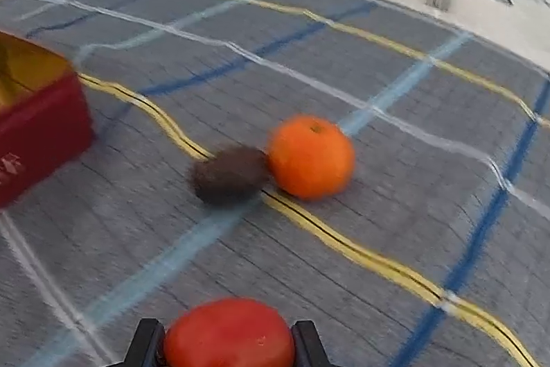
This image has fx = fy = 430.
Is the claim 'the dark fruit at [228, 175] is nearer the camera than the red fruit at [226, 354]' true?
no
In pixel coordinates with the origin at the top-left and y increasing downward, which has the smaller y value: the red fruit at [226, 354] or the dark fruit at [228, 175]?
the dark fruit
